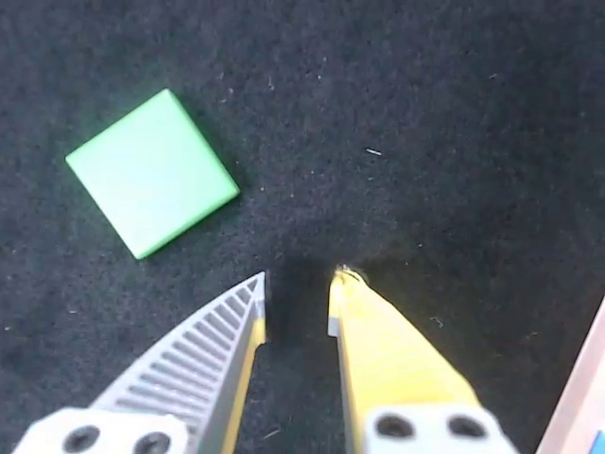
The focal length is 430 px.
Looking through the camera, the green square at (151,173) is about 11.8 cm away.
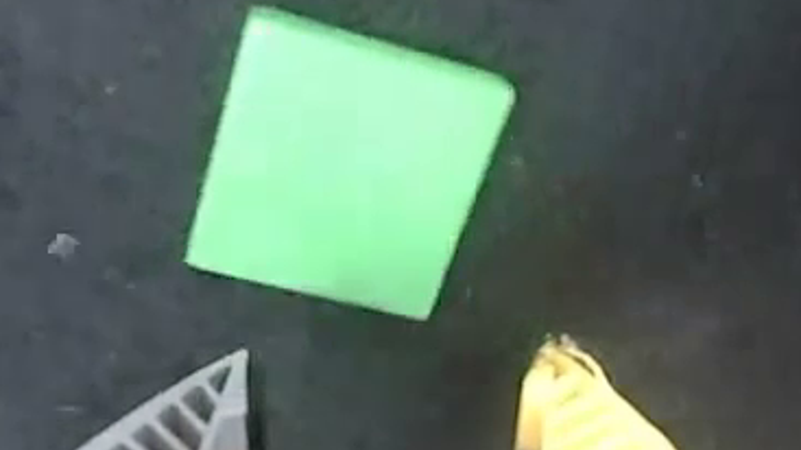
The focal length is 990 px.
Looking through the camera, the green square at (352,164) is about 13.0 cm away.
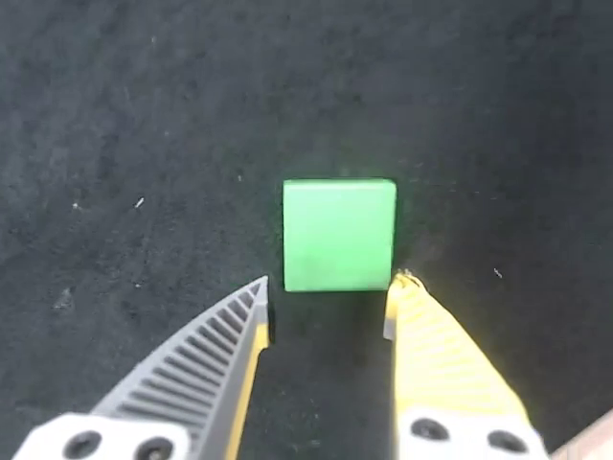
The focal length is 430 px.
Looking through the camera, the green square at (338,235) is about 13.3 cm away.
